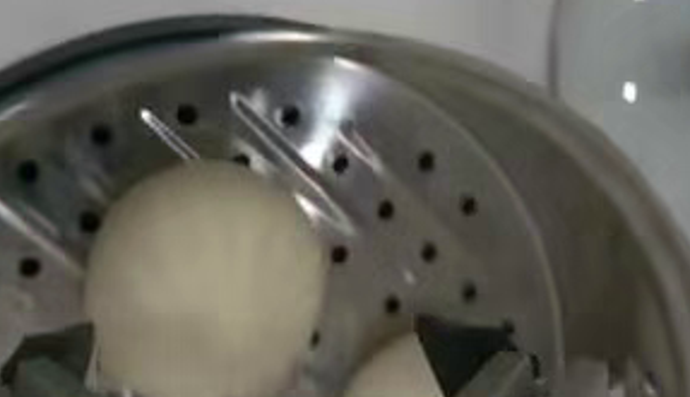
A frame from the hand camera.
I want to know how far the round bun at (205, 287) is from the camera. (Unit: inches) 9 in
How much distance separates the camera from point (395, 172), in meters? 0.28 m
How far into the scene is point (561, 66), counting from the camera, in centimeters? 48 cm
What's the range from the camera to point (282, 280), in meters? 0.23 m
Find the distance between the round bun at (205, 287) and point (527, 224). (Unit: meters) 0.14 m
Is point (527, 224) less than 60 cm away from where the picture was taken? yes
